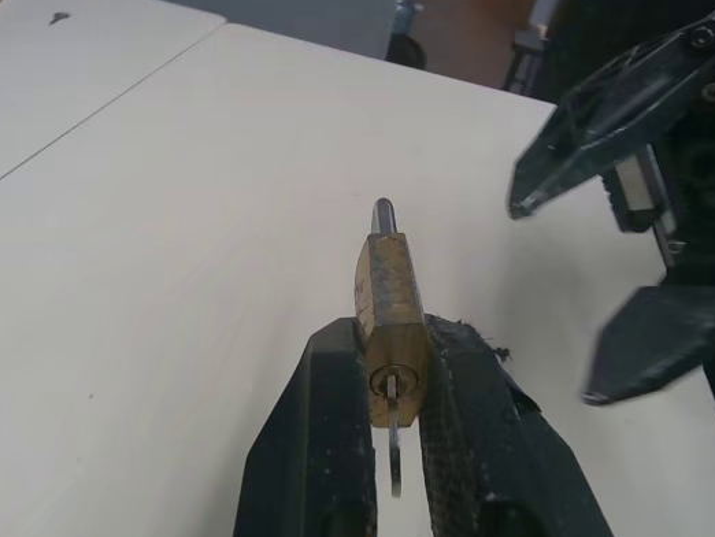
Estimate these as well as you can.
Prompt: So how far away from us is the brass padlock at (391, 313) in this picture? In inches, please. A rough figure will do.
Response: Roughly 3 in

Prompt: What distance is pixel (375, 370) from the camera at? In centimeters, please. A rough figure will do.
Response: Roughly 9 cm

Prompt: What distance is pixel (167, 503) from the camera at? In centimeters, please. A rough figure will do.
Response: Roughly 18 cm

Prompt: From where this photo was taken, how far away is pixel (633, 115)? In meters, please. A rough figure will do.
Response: Roughly 0.13 m

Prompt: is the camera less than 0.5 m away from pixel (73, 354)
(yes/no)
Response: Yes

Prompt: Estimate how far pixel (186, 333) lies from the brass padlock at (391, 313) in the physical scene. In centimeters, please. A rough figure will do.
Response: Roughly 17 cm

